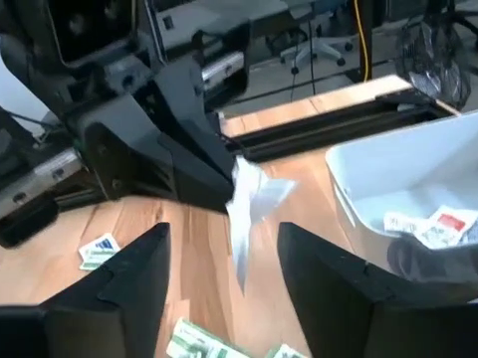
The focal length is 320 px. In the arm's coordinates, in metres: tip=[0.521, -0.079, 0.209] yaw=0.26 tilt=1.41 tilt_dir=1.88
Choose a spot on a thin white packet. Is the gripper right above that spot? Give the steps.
Thin white packet: pixel (262, 192)
Going straight down, the gripper lands: below the image
Offset right in the image ~ 0.014 m
Offset up in the image ~ 0.027 m
Image right, in the arm's axes = (cos(yaw), sin(yaw)) = (cos(0.26), sin(0.26)) = (0.966, 0.257)
Image up, in the arm's axes = (-sin(yaw), cos(yaw)) = (-0.257, 0.966)
Move = offset right * image right + offset up * image up = 0.014 * (0.966, 0.257) + 0.027 * (-0.257, 0.966) = (0.007, 0.030) m
Goal = tip + move = (0.521, -0.079) + (0.007, 0.030) = (0.528, -0.049) m
Length of the move = sqrt(0.007**2 + 0.030**2) = 0.031 m
Lined up (within 0.02 m)? 0.031 >= 0.02, so no
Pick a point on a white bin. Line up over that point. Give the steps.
White bin: pixel (423, 167)
Going straight down, the gripper lands: below the image
Offset right in the image ~ 0.199 m
Offset up in the image ~ 0.228 m
Image right, in the arm's axes = (cos(yaw), sin(yaw)) = (cos(0.26), sin(0.26)) = (0.966, 0.257)
Image up, in the arm's axes = (-sin(yaw), cos(yaw)) = (-0.257, 0.966)
Move = offset right * image right + offset up * image up = 0.199 * (0.966, 0.257) + 0.228 * (-0.257, 0.966) = (0.134, 0.271) m
Goal = tip + move = (0.521, -0.079) + (0.134, 0.271) = (0.655, 0.192) m
Length of the move = sqrt(0.134**2 + 0.271**2) = 0.302 m
Lined up before moving (within 0.02 m)? 0.302 >= 0.02, so no
